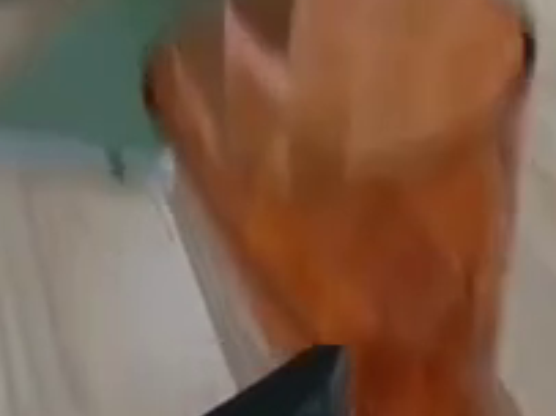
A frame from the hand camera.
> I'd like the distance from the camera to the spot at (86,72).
49.2 cm
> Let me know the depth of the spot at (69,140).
45.3 cm
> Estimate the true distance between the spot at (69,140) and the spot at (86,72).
5.5 cm
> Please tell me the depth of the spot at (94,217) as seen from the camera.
42.0 cm
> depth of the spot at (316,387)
8.9 cm
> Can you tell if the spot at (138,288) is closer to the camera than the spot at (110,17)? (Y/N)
Y
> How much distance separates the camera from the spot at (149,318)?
37.0 cm
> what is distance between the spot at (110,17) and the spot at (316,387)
46.7 cm
